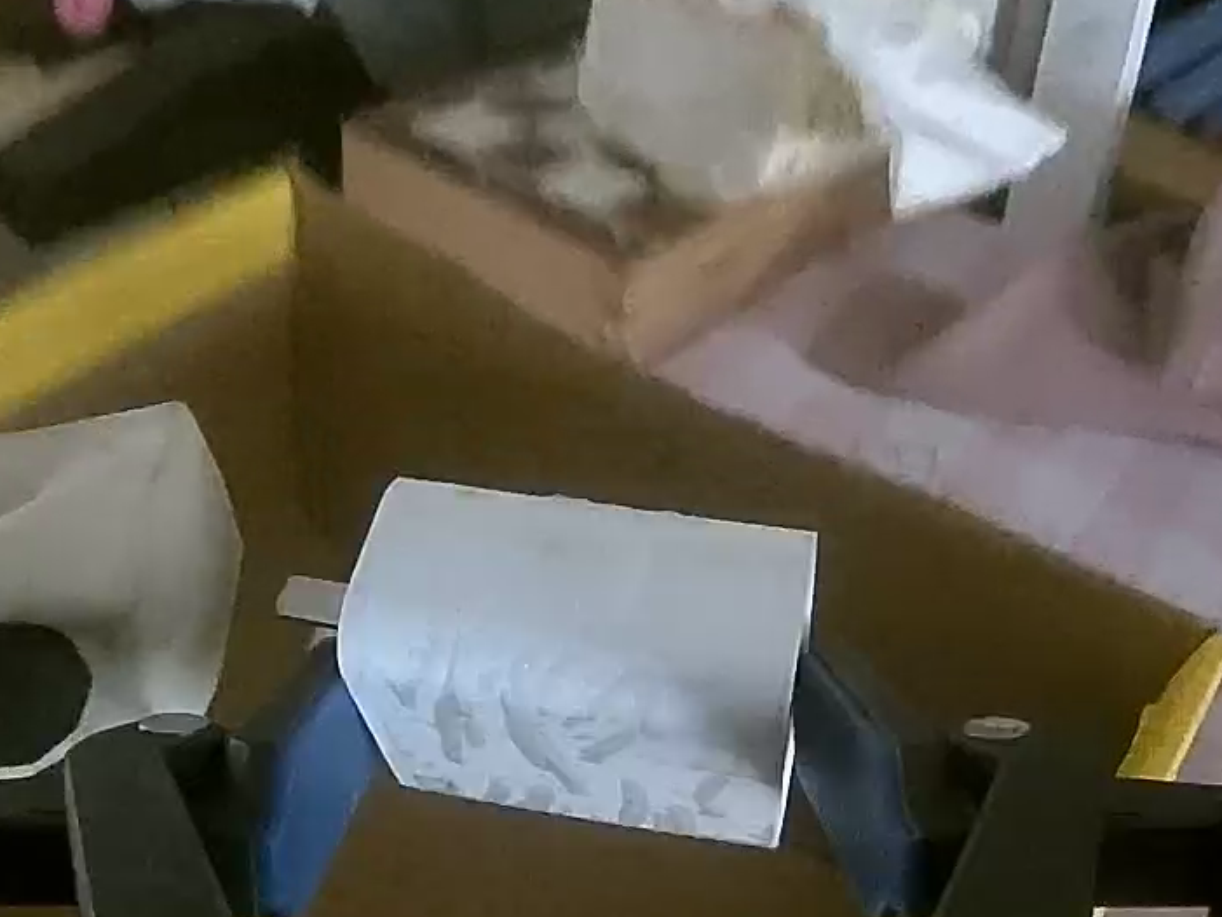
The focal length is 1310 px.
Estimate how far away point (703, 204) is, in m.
0.456
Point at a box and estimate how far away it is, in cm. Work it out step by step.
Location: (501, 171)
Endpoints: (345, 136), (791, 268)
Size in the image = √((791 − 345)² + (268 − 136)²) = 465 px
Real size ≈ 18.0 cm
Depth = focal length × real size ÷ size in the image = 1310 × 18.0 ÷ 465 = 50.7 cm
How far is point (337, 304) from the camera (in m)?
0.322
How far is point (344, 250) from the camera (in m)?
0.311
